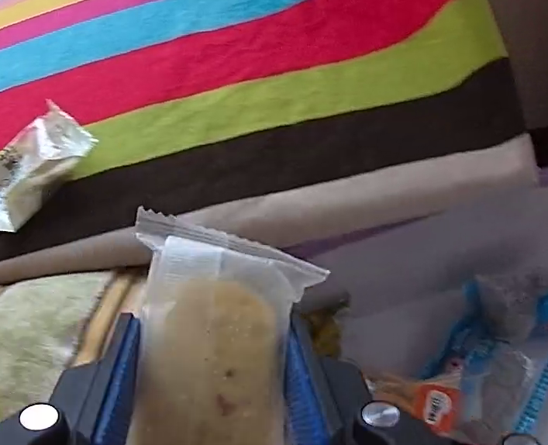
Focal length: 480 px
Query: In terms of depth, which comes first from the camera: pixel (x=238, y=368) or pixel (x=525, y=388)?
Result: pixel (x=238, y=368)
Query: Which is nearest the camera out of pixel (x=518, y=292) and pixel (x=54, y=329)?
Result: pixel (x=54, y=329)
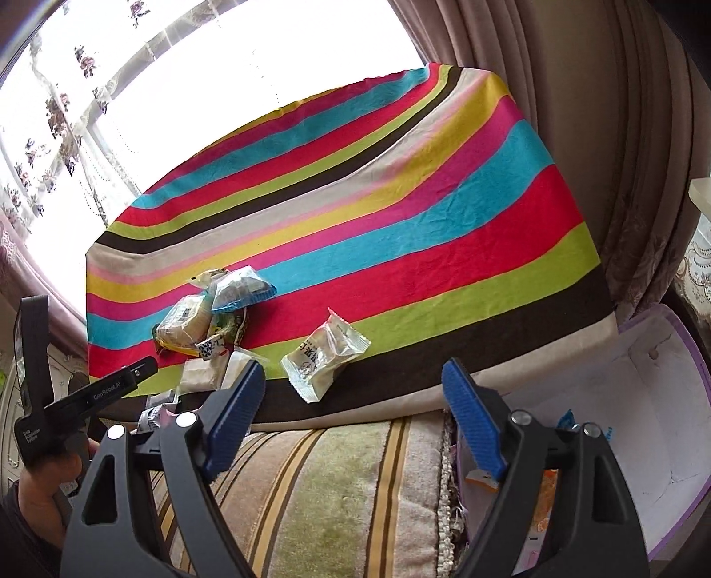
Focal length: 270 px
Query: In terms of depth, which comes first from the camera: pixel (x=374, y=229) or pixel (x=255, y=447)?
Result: pixel (x=255, y=447)
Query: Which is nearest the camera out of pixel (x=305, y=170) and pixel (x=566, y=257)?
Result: pixel (x=566, y=257)
